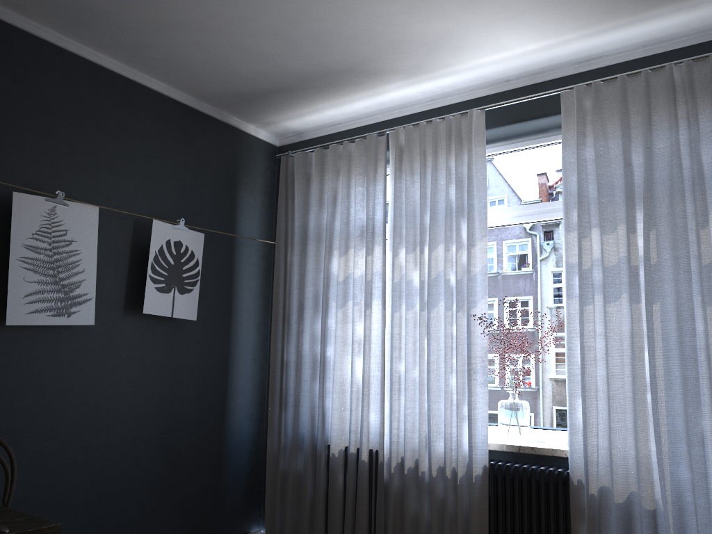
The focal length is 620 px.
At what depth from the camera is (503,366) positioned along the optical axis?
3783 millimetres

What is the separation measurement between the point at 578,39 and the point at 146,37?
7.68 ft

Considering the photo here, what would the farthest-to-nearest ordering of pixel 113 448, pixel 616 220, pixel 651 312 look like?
pixel 113 448 → pixel 616 220 → pixel 651 312

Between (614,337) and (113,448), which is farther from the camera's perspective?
(113,448)

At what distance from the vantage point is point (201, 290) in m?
4.11

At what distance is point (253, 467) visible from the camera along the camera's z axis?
440 centimetres

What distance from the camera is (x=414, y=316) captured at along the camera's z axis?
12.2 feet

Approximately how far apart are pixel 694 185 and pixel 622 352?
863mm

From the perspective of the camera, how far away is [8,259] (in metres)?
3.09

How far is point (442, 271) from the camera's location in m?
3.68

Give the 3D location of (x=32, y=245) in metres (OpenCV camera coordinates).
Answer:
(-1.63, -0.16, 3.10)

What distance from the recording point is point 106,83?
3614 mm

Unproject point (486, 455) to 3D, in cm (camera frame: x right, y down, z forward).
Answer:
(72, 98, 339)

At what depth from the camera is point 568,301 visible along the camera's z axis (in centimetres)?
322

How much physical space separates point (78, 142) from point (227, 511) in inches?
100.0

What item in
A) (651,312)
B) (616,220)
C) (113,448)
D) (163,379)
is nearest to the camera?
(651,312)

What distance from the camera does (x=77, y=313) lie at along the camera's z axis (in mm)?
3274

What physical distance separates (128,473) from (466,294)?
2211mm

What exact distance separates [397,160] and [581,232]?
1266 millimetres

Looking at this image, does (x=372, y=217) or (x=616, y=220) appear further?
(x=372, y=217)

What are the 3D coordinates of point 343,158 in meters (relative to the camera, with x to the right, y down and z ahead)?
(-0.09, -0.81, 4.21)

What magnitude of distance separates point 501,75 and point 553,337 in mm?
1592

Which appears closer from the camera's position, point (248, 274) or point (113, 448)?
point (113, 448)
